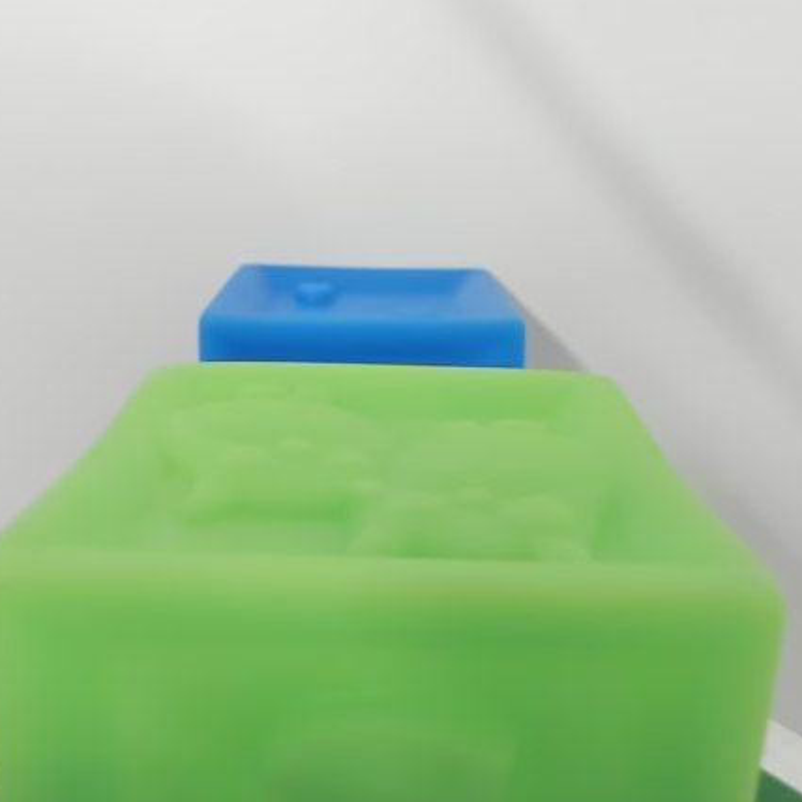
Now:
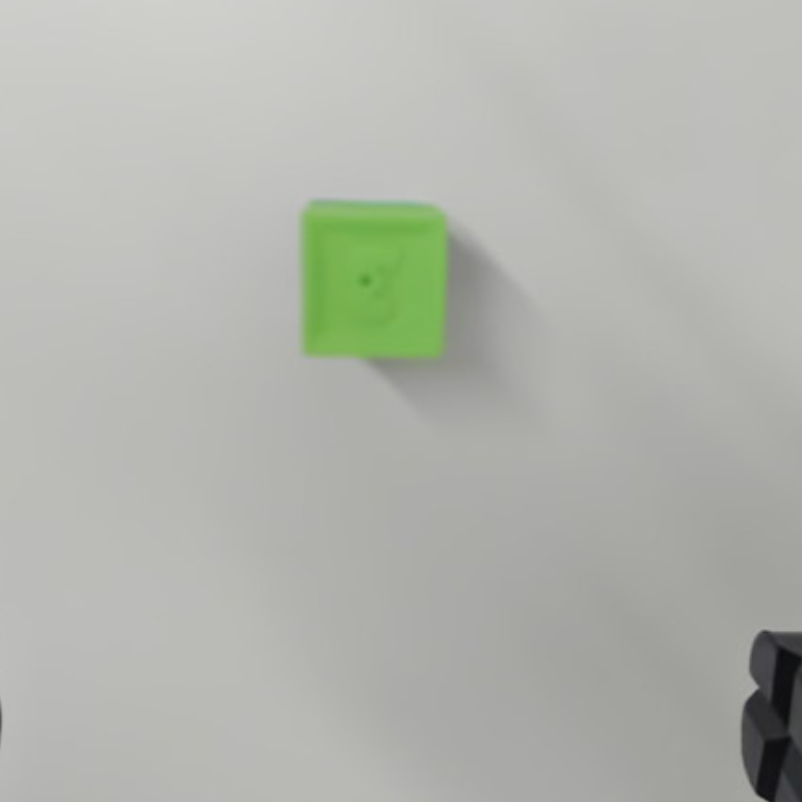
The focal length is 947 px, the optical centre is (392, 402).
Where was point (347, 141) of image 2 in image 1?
[322, 136]
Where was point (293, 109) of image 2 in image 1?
[195, 62]
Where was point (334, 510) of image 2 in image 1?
out of view
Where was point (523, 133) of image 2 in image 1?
[727, 117]
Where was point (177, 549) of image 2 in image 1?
out of view
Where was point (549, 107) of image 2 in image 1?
[792, 56]
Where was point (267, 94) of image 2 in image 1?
[132, 27]
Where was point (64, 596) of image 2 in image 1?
out of view
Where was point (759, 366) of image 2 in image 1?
out of view
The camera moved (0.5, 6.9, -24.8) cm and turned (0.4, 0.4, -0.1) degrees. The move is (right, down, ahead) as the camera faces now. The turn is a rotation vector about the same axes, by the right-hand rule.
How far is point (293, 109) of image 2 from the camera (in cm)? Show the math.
In image 1: (195, 62)
Lens distortion: small
Corrected for the turn = (195, 62) rotated by (-0.4, -0.4, 0.1) degrees = (189, 69)
Disparity in x = 189 - 293 = -104 px
Pixels from centre = 189 - 392 = -203 px
Depth = (focal length * move right - pixels from centre * move ahead) / disparity = (947 * 0.5 - (-203) * (-24.8)) / (-104) = (473.5 - 5034.4) / (-104) = -4560.9 / (-104) = 43.9 cm
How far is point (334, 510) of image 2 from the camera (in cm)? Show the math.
In image 1: out of view, so can't triangulate
Depth ≈ 49.1 cm
